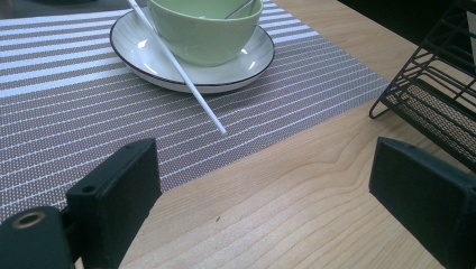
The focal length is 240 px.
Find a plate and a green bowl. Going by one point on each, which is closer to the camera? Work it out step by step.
Plate: at (139, 56), depth: about 26.8 cm
Green bowl: at (206, 38), depth: about 23.0 cm
Compare the depths: 23.0 < 26.8
Closer to the camera: green bowl
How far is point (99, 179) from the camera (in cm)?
6.1
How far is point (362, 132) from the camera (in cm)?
25.8
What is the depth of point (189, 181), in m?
0.191
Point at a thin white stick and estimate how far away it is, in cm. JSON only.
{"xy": [188, 81], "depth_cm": 21.0}
